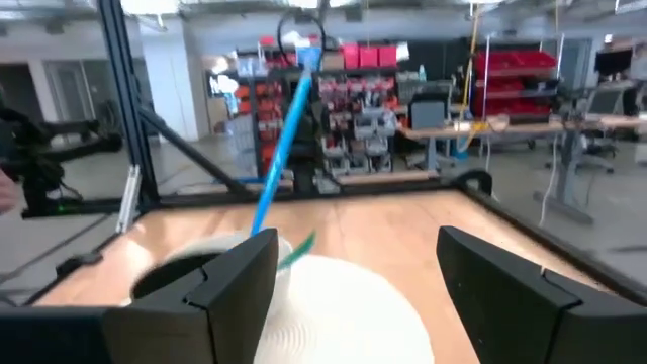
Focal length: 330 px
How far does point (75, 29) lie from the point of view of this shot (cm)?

Approximately 419.6 centimetres.

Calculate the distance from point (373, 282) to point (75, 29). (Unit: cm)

Approximately 545.6 centimetres.

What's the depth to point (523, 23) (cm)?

Roughly 432.1 centimetres from the viewpoint.

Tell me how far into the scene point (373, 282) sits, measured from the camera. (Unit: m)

Somewhere near 0.420 metres.

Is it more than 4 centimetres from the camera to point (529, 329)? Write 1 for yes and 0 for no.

1

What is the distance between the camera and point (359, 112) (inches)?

Point (359, 112) sits about 85.1 inches away.

